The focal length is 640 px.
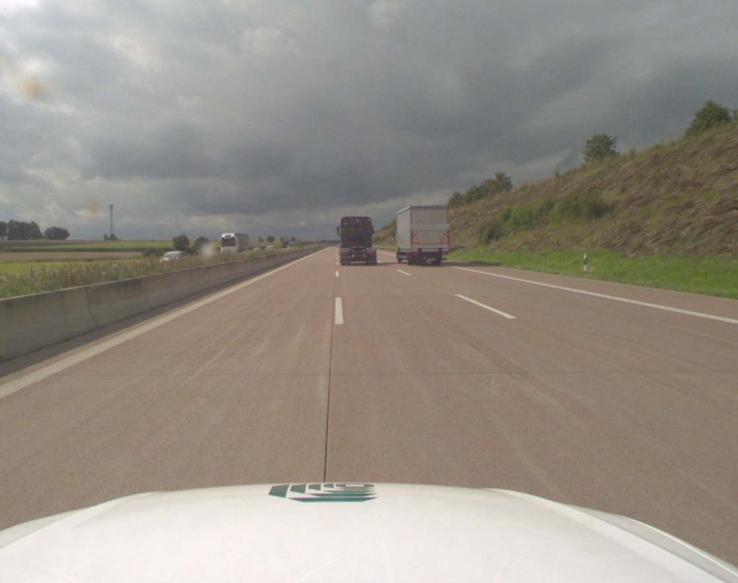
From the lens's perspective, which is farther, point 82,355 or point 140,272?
point 140,272

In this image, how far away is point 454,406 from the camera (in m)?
6.10

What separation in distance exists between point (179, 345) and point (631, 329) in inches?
298

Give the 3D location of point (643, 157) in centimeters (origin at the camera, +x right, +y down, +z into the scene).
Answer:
(2295, -1138, 5612)

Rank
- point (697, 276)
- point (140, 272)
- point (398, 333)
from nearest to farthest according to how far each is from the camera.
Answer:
1. point (398, 333)
2. point (140, 272)
3. point (697, 276)

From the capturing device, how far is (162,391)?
22.1 ft

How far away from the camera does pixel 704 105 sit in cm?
5751

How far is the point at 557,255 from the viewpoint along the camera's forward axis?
144 feet

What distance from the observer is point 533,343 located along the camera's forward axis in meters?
9.96

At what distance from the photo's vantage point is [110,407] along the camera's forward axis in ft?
19.6

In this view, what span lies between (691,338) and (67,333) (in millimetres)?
9936

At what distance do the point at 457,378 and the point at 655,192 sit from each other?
39.7 meters

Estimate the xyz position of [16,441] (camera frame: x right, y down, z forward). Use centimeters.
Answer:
(-283, 118, 499)

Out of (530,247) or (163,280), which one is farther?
(530,247)

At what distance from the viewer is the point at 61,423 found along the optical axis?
5.44 meters

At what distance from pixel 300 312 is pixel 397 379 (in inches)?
280

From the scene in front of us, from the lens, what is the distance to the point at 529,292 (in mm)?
19477

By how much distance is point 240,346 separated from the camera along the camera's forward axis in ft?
31.6

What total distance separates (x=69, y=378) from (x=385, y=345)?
444 cm

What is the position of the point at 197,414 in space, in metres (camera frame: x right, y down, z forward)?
(-1.58, 1.09, 5.78)

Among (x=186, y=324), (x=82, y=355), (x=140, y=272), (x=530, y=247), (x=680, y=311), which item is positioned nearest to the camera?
(x=82, y=355)

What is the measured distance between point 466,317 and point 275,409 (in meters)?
7.98
